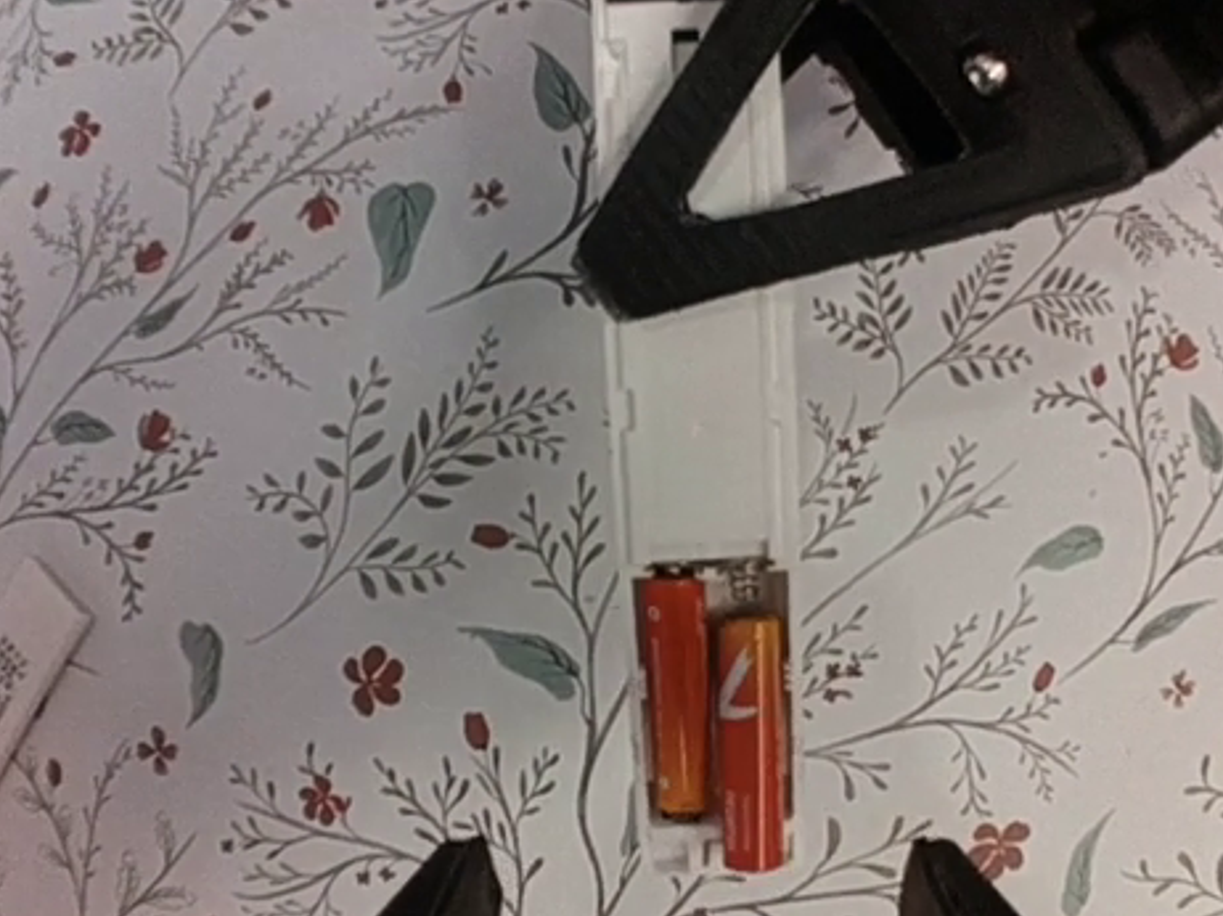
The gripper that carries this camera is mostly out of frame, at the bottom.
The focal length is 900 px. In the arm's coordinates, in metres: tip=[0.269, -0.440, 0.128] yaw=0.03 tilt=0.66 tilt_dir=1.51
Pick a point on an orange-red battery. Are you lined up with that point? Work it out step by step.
Orange-red battery: at (747, 647)
Spot straight below the gripper: (678, 804)
Offset right in the picture ≈ 0.010 m
Offset up in the picture ≈ 0.028 m
Picture right, in the arm's axes = (cos(yaw), sin(yaw)) = (cos(0.03), sin(0.03)) = (1.000, 0.030)
Picture up, in the arm's axes = (-sin(yaw), cos(yaw)) = (-0.030, 1.000)
Move = offset right × picture right + offset up × picture up = 0.010 × (1.000, 0.030) + 0.028 × (-0.030, 1.000) = (0.009, 0.028) m
Goal = tip + move = (0.269, -0.440) + (0.009, 0.028) = (0.278, -0.412) m
Length of the move = √(0.009² + 0.028²) = 0.029 m
Lined up (within 0.02 m)? 0.029 ≥ 0.02, so no
